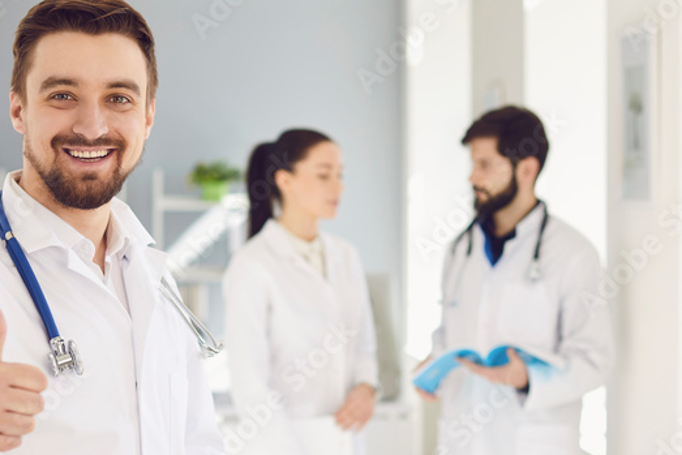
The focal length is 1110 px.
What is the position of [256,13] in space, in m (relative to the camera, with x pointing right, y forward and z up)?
(-0.49, 6.40, 1.23)

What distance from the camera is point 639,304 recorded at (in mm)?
2833

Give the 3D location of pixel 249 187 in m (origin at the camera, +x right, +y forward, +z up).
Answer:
(-0.25, 3.10, 0.11)

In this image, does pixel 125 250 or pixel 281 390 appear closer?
pixel 125 250

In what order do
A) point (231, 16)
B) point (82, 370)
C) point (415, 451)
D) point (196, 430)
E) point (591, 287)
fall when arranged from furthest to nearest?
point (231, 16) > point (415, 451) > point (591, 287) > point (196, 430) > point (82, 370)

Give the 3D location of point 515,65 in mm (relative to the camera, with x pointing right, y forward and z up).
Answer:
(681, 4322, 630)

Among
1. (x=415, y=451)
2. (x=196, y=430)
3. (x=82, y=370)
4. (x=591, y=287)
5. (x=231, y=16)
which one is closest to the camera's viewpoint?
(x=82, y=370)

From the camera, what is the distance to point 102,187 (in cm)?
144

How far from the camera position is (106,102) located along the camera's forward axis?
144 cm

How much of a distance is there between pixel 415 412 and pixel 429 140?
5.47ft

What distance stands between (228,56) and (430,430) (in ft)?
7.90

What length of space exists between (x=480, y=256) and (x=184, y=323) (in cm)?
155

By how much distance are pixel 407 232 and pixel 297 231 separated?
3.19 m

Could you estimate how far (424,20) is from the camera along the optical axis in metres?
6.14

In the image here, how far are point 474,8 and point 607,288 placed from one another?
219cm

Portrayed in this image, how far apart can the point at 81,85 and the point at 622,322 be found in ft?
6.27

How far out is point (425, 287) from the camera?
598cm

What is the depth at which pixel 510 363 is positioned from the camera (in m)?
2.77

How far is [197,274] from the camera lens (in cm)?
610

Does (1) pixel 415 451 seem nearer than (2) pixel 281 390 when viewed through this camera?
No

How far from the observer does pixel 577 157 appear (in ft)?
14.4

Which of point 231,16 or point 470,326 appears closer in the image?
point 470,326

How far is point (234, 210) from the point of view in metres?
6.26
